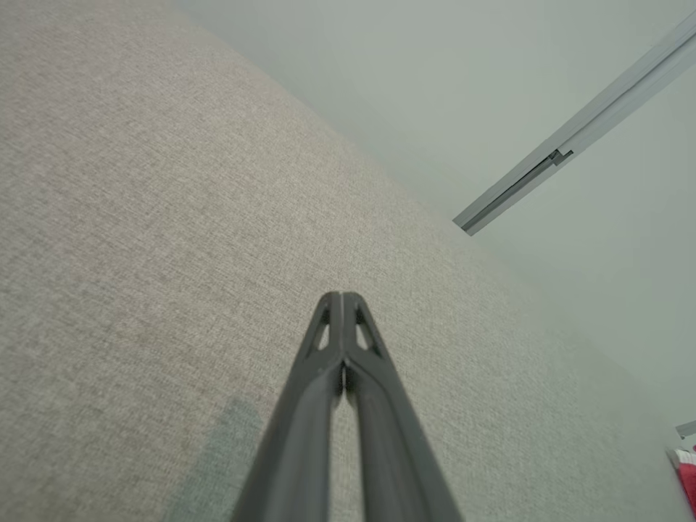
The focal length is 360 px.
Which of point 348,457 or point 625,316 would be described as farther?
point 625,316

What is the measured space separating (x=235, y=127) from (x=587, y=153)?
65.9 cm

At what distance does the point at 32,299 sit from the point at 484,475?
23.0 cm

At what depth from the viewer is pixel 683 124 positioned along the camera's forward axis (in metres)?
0.591

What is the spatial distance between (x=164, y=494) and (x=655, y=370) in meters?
1.222

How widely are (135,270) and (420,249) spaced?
224mm

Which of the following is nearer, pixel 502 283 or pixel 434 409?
pixel 434 409

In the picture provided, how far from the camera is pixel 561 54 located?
0.559 meters

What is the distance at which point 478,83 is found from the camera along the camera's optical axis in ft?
1.972

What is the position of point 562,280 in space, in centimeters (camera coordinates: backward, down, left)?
(-80.7, 4.4, -49.3)

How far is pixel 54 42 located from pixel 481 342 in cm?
34.3

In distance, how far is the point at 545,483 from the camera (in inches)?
8.76

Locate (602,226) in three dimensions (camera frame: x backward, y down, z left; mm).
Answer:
(-721, -71, -522)

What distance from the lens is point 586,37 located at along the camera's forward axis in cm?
54.1

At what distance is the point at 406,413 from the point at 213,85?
0.960ft

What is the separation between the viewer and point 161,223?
0.554 ft

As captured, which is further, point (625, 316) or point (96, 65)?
point (625, 316)

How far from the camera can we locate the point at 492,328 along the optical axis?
302mm

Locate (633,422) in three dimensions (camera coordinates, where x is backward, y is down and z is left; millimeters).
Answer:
(-401, 191, -339)

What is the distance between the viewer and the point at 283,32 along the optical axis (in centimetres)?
59.1

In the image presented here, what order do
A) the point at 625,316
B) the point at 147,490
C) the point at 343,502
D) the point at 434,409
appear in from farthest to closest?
the point at 625,316 → the point at 434,409 → the point at 343,502 → the point at 147,490

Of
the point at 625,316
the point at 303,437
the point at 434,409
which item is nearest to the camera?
the point at 303,437

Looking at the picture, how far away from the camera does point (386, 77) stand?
0.612m
